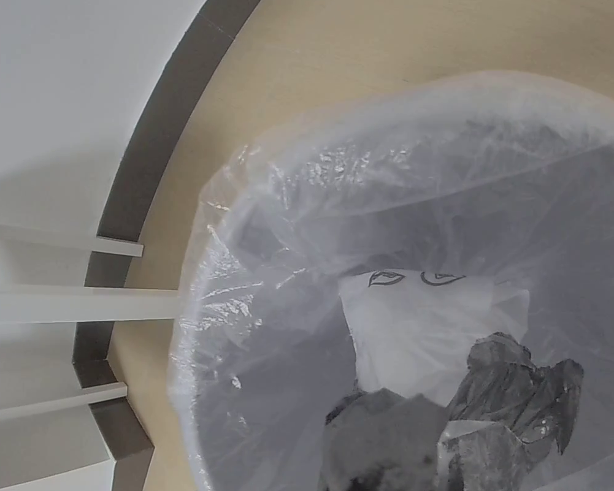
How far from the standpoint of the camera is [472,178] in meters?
0.095

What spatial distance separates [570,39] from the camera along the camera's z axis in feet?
0.833

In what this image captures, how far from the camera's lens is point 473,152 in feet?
0.289

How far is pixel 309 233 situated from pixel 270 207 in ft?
0.063

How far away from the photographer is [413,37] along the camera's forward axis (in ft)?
1.222

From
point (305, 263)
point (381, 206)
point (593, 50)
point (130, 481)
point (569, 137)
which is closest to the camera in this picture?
point (569, 137)

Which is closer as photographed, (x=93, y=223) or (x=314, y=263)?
(x=314, y=263)

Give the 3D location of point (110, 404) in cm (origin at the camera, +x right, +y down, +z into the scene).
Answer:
(-47.1, 34.3, 63.5)

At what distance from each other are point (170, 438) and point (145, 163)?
54.8 cm

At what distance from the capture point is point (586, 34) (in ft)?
0.797

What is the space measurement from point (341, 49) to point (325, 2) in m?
0.134

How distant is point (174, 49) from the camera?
1.807ft

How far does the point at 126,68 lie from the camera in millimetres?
512

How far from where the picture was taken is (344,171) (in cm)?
11.0

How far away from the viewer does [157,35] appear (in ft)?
1.693

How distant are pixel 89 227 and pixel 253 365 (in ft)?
2.039

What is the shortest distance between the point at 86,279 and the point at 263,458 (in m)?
0.674

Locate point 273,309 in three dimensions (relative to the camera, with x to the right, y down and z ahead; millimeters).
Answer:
(-16, 29, 147)

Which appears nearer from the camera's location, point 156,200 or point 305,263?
point 305,263

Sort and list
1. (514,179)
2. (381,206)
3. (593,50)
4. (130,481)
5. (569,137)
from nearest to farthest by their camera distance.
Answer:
(569,137), (514,179), (381,206), (593,50), (130,481)

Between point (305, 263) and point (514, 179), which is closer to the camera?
point (514, 179)

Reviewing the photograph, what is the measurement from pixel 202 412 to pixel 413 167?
0.459 ft

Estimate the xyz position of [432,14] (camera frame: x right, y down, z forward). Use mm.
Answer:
(152, -320, 362)
